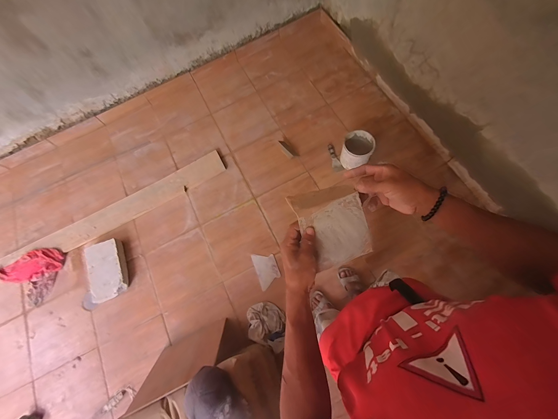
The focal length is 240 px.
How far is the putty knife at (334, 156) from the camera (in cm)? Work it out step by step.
Edges: (328, 144), (339, 171)
Real size across the view ≈ 19.7 cm
Apparent size = √((339 - 328)² + (171 - 144)²) = 29 px
Depth = focal length × real size / apparent size = 240 × 19.7 / 29 = 163.0 cm
